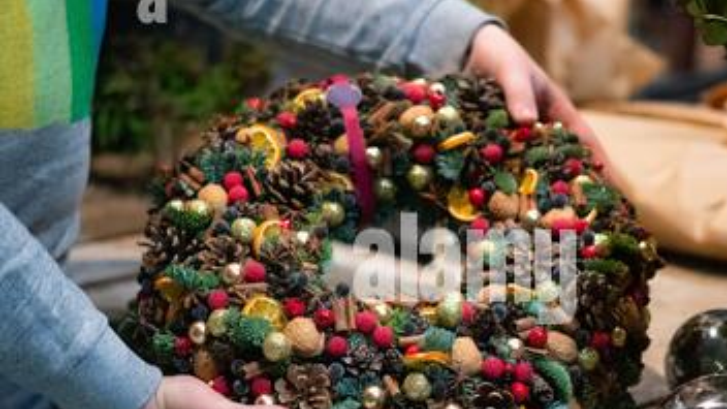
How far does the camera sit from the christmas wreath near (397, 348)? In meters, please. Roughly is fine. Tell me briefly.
Looks like 1.6m.
